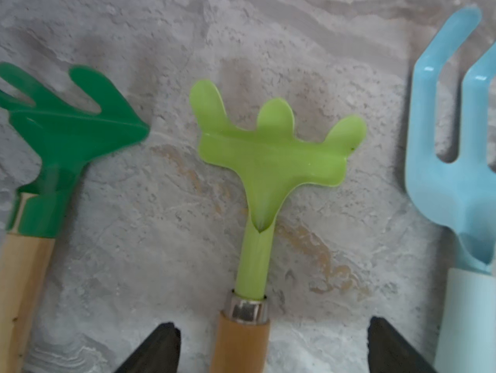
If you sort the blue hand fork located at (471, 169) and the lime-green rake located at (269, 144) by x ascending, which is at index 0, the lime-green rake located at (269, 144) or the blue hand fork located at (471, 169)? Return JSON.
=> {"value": "the lime-green rake"}
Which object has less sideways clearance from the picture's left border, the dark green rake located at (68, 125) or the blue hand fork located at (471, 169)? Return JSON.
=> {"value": "the dark green rake"}
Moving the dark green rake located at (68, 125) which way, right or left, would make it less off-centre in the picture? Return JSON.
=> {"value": "right"}
